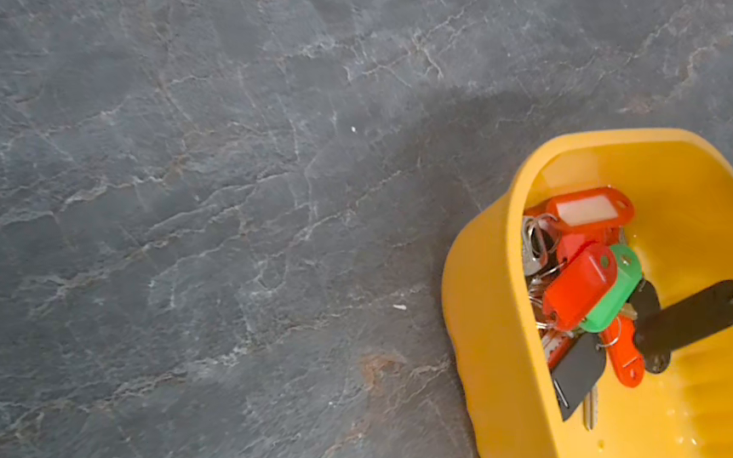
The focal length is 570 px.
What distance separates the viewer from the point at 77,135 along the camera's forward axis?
0.663 feet

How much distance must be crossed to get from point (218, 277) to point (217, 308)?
0.034 feet

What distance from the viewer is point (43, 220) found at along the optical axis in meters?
0.191

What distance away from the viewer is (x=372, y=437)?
0.693ft

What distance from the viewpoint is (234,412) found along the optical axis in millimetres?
195

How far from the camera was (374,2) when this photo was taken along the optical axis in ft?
0.892

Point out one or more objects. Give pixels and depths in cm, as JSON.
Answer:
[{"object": "black-tagged key", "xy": [693, 322], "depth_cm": 24.3}]

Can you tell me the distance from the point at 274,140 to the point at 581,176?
0.132 m

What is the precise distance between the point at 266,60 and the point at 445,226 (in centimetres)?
9.5

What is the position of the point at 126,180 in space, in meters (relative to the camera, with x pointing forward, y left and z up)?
(0.204, 0.076, 0.013)

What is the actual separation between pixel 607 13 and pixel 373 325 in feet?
0.839

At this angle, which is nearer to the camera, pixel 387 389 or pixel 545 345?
pixel 387 389

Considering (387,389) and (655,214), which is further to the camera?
(655,214)

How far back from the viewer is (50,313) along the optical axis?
18.4 cm

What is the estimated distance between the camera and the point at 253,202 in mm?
220

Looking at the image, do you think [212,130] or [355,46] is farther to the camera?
[355,46]

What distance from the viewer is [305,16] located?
25.3 centimetres

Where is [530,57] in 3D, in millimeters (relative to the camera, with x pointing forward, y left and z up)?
(310, -91, 86)
